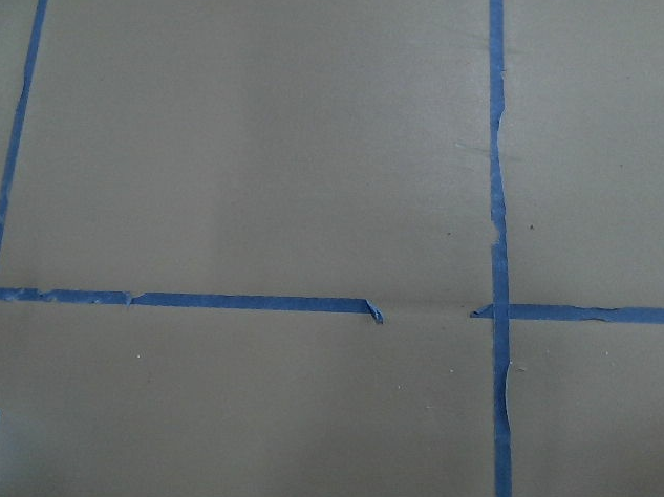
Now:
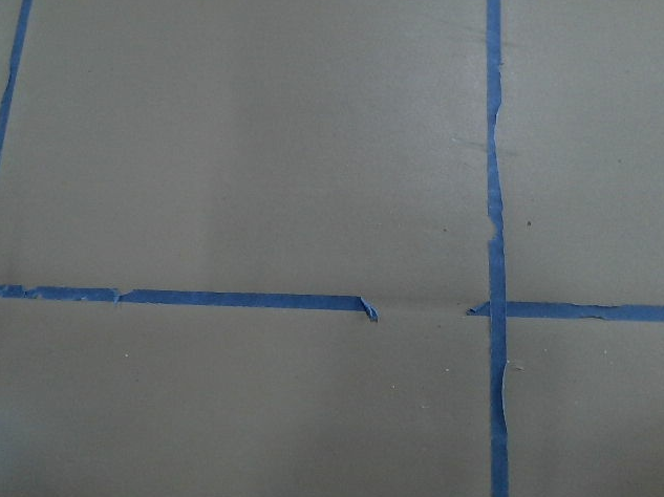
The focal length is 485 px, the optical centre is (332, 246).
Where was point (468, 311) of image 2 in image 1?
[472, 314]
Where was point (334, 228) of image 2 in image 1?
[340, 232]
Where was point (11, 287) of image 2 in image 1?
[26, 290]
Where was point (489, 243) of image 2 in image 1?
[492, 247]
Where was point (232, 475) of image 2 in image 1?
[242, 473]
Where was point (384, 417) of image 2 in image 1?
[390, 417]
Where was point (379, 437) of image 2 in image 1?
[385, 437]
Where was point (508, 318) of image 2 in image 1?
[511, 320]
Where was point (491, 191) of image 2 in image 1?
[494, 195]
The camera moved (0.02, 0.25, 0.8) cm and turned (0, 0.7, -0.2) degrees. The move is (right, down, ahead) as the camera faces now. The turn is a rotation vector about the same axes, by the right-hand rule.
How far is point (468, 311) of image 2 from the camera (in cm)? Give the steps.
Same point in image 1: (472, 314)
Lens distortion: small
Corrected for the turn = (472, 314) rotated by (0, -0.7, 0.2) degrees = (465, 314)
Shift in x = 465 - 468 = -3 px, too small to triangulate
Depth ≈ 31.6 cm
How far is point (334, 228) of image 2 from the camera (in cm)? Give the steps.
Same point in image 1: (340, 232)
Lens distortion: small
Corrected for the turn = (340, 232) rotated by (0, -0.7, 0.2) degrees = (334, 232)
Shift in y = 232 - 228 = 4 px, too small to triangulate
Depth ≈ 34.2 cm
